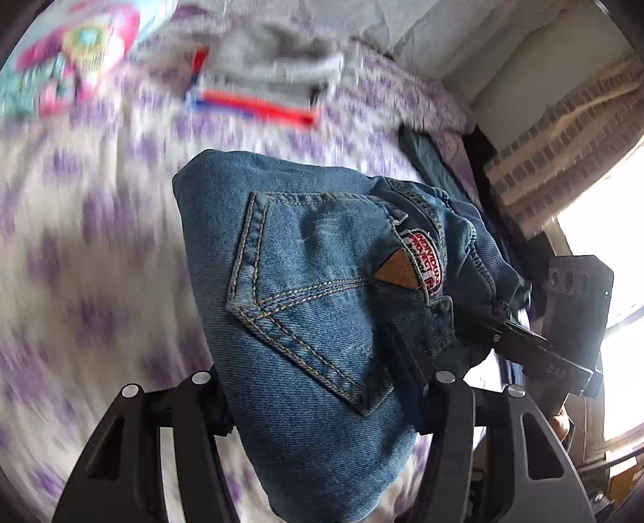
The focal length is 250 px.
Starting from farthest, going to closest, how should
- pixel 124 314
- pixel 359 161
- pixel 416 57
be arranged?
1. pixel 416 57
2. pixel 359 161
3. pixel 124 314

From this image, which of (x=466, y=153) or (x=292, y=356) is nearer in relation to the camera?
(x=292, y=356)

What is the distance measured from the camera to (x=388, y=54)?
1.738ft

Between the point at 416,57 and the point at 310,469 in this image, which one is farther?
the point at 416,57

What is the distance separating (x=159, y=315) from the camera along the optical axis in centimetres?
16.5

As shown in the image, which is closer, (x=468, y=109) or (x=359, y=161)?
(x=359, y=161)

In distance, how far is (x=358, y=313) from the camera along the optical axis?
10.9cm

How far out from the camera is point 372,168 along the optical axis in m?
0.417

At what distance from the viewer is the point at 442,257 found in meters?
0.140

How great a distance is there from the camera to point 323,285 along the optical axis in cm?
10.4

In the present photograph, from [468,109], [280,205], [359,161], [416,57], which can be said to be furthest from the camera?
[468,109]

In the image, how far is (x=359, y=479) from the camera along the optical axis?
66 mm

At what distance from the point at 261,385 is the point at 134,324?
0.147m

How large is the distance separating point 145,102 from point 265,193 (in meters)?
0.299

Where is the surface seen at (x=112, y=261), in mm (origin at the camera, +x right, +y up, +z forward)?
(-172, 1, 156)

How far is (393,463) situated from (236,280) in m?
0.097

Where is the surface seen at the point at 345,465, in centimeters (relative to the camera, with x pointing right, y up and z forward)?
(0.8, -7.1, 6.7)

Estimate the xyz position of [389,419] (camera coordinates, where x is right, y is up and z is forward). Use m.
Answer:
(0.028, -0.066, 0.088)

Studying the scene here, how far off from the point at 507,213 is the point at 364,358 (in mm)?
857

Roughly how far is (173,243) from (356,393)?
191mm

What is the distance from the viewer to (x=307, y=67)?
28.6 cm

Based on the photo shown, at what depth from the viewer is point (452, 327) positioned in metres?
0.133

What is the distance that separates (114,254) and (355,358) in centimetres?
20.1
